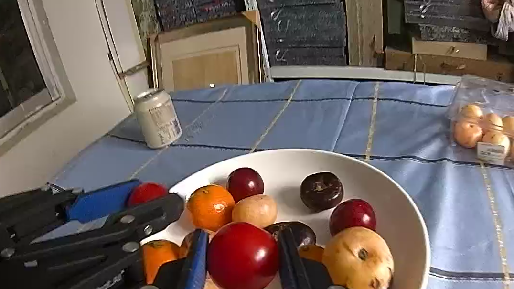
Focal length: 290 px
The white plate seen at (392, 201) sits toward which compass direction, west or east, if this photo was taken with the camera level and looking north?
East.
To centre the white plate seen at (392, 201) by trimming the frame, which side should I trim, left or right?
Left.
